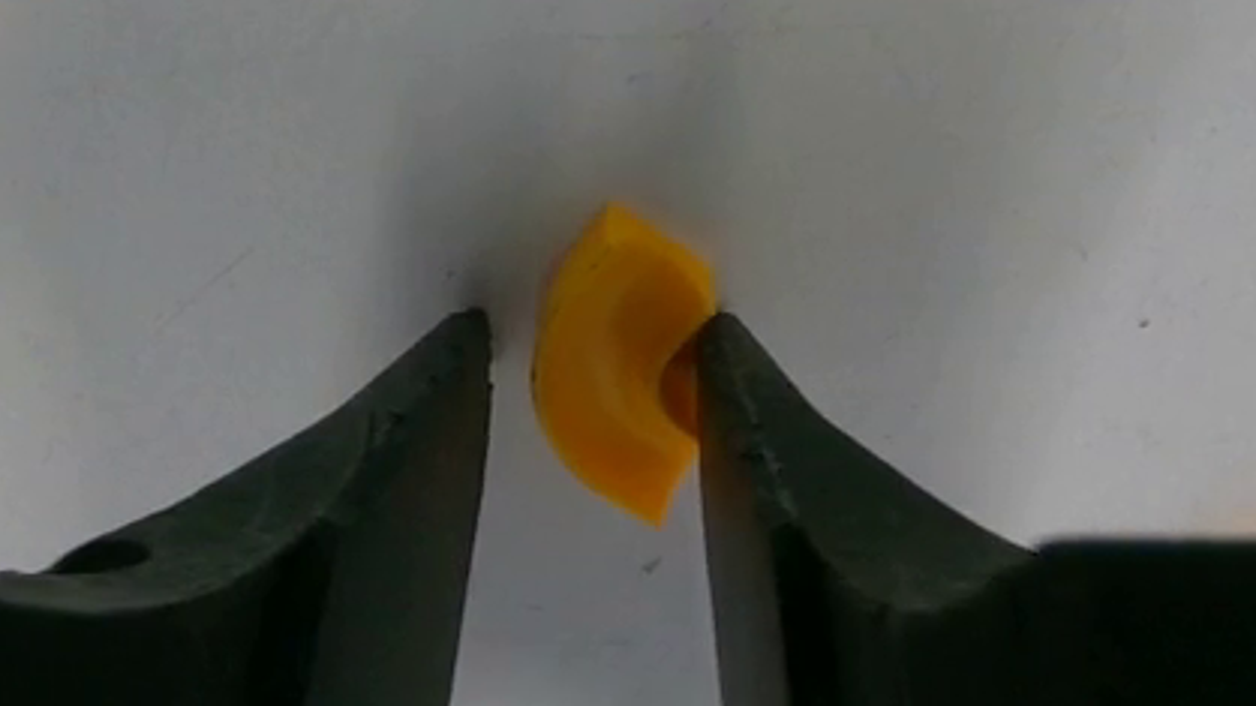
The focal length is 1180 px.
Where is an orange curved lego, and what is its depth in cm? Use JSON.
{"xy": [620, 362], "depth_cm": 14.0}
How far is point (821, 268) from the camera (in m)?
0.14
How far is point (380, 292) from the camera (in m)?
0.15
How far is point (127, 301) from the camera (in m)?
0.15
